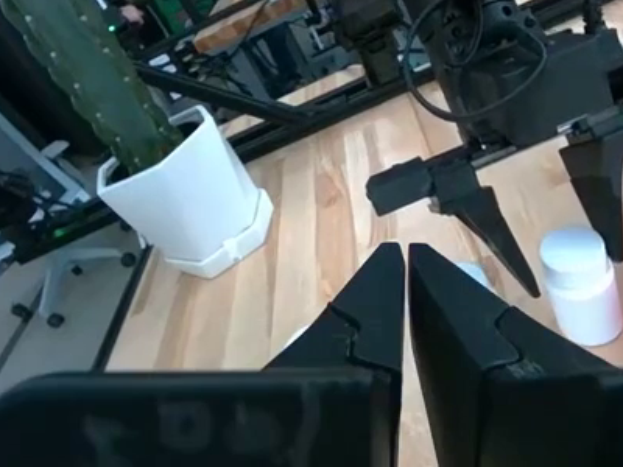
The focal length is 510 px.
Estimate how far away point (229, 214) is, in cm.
52.7
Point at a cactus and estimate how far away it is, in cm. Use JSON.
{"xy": [52, 13], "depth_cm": 41.2}
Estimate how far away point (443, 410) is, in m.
0.078
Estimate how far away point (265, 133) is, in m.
0.750
